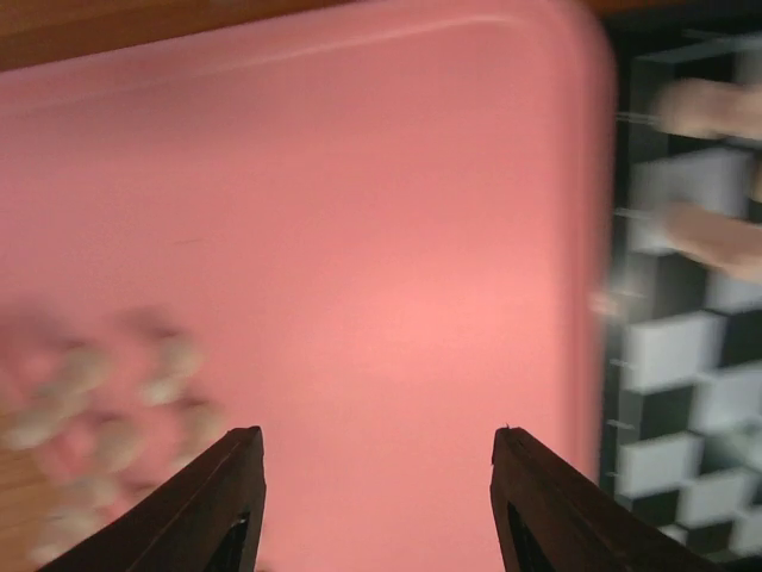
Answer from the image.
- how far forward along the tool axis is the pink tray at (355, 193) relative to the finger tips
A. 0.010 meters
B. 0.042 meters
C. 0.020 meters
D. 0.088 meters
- D
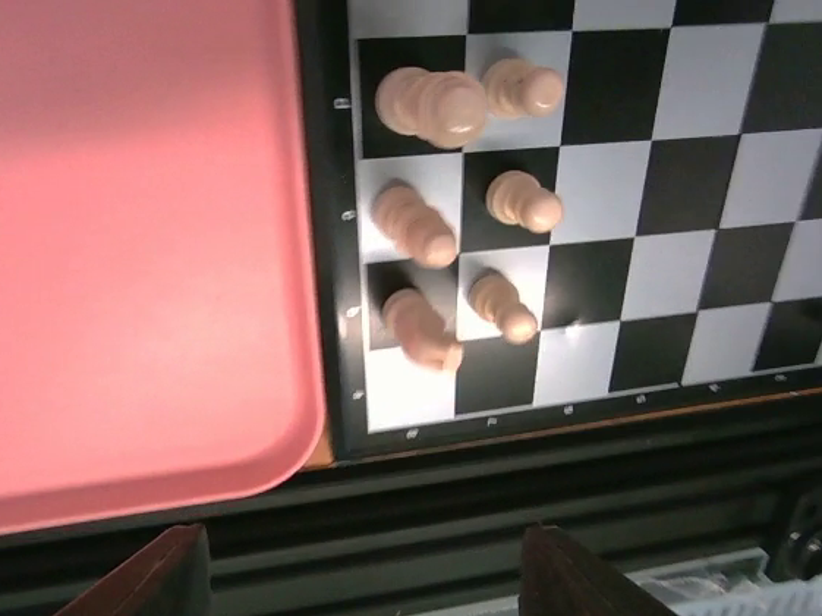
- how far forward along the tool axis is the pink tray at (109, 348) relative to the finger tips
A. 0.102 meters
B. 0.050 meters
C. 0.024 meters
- A
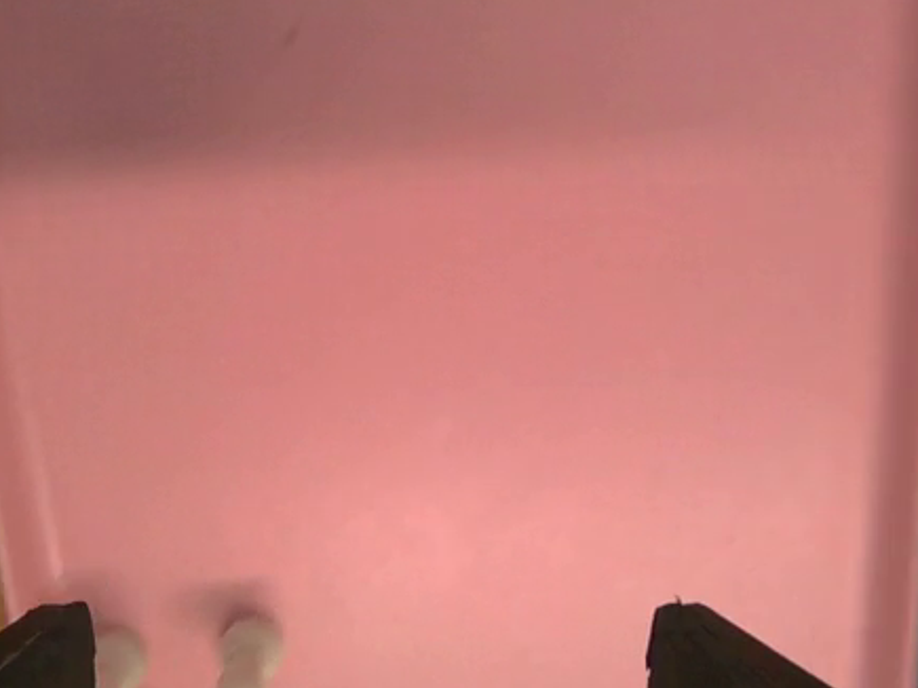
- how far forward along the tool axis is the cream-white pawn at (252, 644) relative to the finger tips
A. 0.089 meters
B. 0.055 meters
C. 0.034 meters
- A
